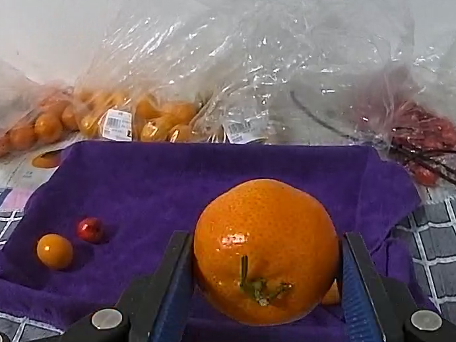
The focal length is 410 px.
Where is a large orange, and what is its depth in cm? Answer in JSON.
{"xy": [264, 239], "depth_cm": 10.0}
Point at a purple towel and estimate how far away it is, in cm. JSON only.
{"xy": [146, 192], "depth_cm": 40.5}
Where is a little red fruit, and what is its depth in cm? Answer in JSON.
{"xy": [92, 231], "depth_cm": 33.9}
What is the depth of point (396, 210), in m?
0.33
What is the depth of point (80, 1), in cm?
49.6
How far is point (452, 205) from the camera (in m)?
0.36
